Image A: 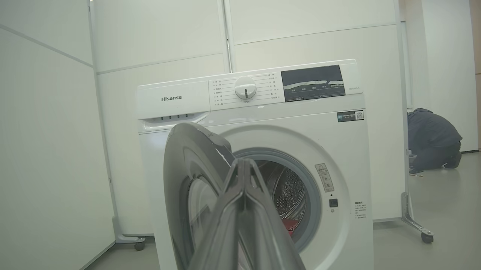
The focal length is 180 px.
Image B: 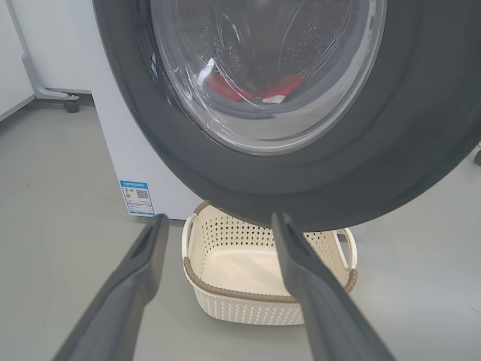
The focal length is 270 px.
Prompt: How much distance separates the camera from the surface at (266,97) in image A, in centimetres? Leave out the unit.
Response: 46.3

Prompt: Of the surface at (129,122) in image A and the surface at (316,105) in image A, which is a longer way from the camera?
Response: surface at (129,122) in image A

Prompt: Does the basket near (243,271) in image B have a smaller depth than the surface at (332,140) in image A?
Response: no

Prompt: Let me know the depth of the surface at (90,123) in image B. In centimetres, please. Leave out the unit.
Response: 107.9

